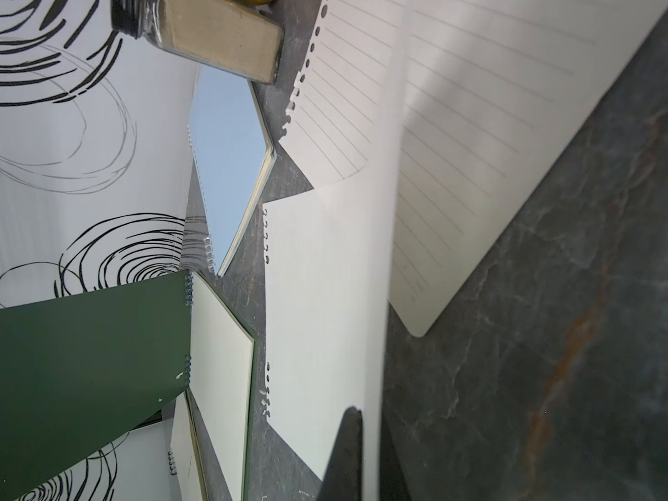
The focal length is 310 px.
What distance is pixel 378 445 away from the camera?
0.075 metres

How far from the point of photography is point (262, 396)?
27.8 centimetres

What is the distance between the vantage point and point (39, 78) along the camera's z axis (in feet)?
1.462

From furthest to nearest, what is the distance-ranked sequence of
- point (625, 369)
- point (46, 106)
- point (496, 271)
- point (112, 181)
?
point (112, 181)
point (46, 106)
point (496, 271)
point (625, 369)

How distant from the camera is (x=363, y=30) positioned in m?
0.163

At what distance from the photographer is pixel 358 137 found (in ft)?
0.548

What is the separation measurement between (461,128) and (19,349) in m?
0.415

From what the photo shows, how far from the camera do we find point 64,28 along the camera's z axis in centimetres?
42.7

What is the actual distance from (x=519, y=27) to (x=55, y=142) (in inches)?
24.43

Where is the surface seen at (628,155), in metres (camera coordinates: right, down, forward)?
(0.078, -0.023, 0.073)

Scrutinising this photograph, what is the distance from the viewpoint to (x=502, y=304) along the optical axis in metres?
0.102

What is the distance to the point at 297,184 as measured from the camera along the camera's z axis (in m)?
0.228

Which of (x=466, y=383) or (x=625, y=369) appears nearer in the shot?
(x=625, y=369)

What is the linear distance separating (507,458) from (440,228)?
8.0cm

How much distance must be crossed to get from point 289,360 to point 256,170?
0.152 m

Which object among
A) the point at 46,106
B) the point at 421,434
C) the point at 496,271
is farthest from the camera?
the point at 46,106

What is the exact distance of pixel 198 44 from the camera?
224 millimetres

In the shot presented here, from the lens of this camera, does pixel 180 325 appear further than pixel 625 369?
Yes

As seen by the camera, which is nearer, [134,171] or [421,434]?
[421,434]

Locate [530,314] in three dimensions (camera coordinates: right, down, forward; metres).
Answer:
(0.064, 0.019, 0.094)

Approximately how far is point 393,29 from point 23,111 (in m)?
0.555

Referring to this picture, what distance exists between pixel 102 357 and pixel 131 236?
0.300 metres

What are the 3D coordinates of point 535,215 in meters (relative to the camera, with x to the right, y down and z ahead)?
(0.065, -0.011, 0.092)
